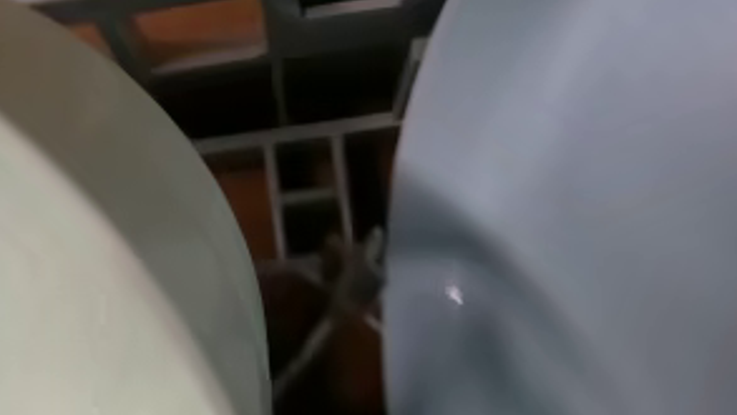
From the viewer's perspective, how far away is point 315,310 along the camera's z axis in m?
0.22

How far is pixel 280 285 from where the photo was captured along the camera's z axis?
0.22 meters

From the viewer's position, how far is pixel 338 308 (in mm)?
218

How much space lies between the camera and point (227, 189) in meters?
0.22

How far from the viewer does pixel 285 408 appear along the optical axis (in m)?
0.21
